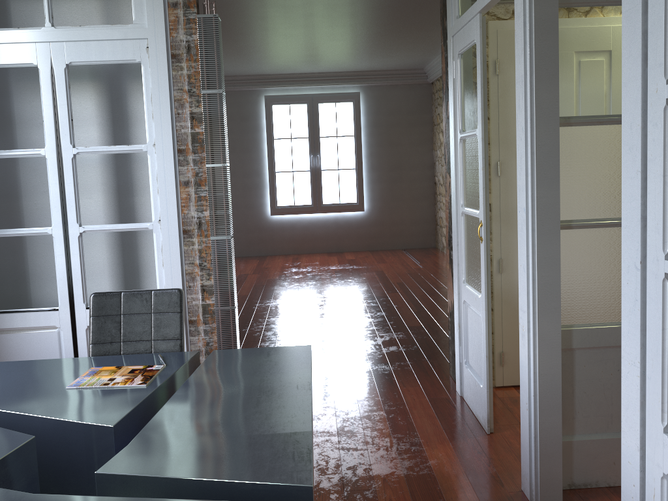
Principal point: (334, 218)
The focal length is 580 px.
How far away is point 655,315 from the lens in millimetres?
1496

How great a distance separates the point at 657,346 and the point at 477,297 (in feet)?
5.38

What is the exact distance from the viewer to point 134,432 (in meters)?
1.97

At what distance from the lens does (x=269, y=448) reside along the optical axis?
164cm

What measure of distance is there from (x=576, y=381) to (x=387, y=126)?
7576mm

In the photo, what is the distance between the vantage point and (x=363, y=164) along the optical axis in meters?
9.77

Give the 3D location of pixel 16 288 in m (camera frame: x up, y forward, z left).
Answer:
(-0.43, 3.55, 1.95)

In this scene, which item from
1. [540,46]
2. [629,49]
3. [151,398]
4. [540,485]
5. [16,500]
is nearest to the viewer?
[16,500]

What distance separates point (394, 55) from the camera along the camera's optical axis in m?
8.23

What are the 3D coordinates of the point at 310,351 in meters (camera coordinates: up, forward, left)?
(-0.58, 2.49, 0.10)

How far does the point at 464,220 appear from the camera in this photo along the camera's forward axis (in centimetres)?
338

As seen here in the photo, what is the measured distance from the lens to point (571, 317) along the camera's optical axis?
2475mm

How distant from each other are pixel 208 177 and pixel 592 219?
6.32ft

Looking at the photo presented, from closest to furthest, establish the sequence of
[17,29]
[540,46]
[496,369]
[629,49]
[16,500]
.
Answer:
[16,500] < [629,49] < [540,46] < [17,29] < [496,369]

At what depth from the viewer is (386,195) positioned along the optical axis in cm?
983

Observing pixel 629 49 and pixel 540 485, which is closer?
pixel 629 49

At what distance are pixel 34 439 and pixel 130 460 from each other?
15.6 inches

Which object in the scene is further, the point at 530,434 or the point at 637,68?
the point at 530,434

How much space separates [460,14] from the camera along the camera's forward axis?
3.28 metres

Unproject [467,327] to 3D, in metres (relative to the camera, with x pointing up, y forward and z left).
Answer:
(-0.64, 3.42, -0.79)

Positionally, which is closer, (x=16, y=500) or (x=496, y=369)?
(x=16, y=500)

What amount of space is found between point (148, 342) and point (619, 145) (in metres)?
2.24

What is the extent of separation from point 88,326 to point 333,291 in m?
3.76
